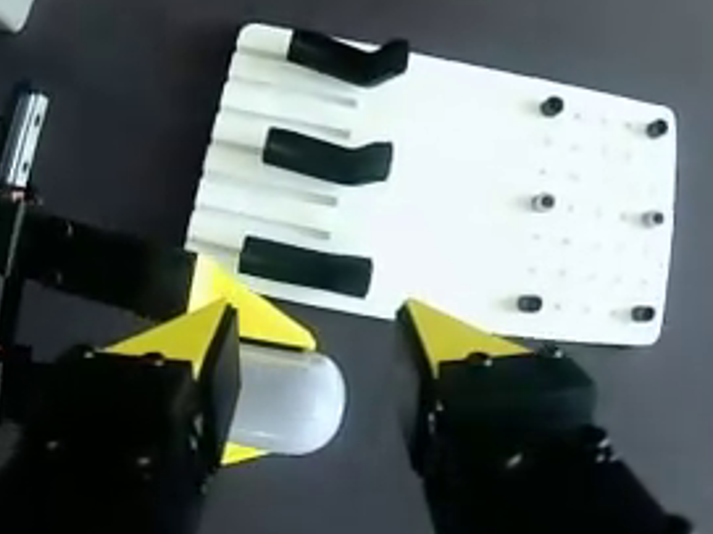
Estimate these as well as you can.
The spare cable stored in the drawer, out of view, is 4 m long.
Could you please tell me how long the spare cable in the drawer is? The spare cable in the drawer is 4 m long.
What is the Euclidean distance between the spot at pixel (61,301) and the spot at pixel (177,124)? 13.3 centimeters
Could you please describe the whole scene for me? A white board with ridges on one side and small dark pegs on the other lies on a dark grey surface, with three black pieces resting on it. In the foreground are black gripper parts with yellow tips. Near the left one is a translucent whitish object with a rounded end, next to another black and yellow part.
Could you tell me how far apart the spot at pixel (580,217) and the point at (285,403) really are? 25.1 centimeters
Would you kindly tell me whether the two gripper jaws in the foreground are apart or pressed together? They are apart.
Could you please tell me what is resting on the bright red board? The board is actually white, and three black pieces are resting on it.
